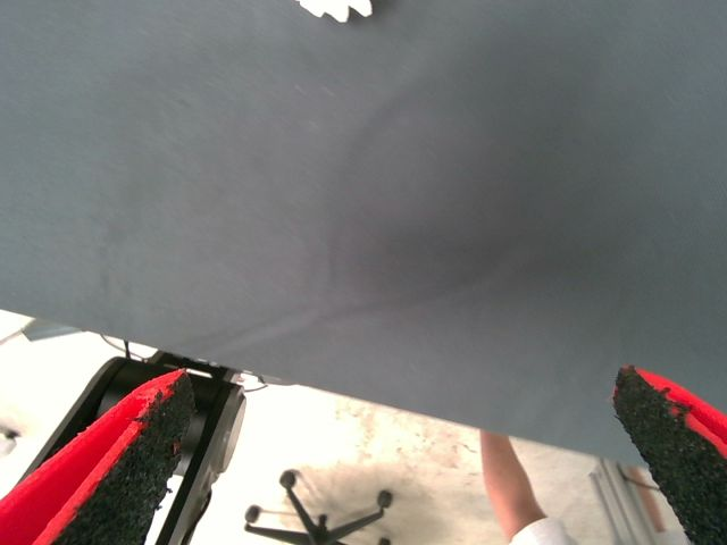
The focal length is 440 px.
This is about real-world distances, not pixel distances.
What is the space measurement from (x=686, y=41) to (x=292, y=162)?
0.516 ft

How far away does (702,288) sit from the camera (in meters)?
0.213

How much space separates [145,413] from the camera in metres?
0.078

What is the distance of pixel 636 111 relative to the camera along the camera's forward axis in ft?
0.562

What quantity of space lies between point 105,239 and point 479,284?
0.631 feet

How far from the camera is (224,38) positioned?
168 mm

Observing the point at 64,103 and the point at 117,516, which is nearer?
the point at 117,516

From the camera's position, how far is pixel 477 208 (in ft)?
0.653

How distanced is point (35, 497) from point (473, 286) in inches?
7.58

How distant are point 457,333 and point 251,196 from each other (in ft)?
0.421

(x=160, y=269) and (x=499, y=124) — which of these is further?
(x=160, y=269)

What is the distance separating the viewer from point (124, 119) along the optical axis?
0.616 feet

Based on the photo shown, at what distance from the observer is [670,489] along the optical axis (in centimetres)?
7.9

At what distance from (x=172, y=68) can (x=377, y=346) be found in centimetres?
16.7

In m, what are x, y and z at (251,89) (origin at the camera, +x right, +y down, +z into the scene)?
(-0.047, -0.078, 0.178)

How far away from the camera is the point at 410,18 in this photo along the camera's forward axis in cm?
16.0

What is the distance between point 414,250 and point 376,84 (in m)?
0.077

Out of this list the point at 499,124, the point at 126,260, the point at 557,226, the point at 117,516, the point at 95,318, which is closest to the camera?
the point at 117,516

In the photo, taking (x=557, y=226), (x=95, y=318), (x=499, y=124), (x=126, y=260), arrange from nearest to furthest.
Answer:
(x=499, y=124)
(x=557, y=226)
(x=126, y=260)
(x=95, y=318)

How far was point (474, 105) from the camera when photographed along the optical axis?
0.573 feet

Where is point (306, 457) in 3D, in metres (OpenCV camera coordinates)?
(-0.255, 0.751, 1.861)

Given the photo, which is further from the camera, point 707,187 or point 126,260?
point 126,260

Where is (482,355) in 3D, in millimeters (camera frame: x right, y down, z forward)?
(66, 42, 247)
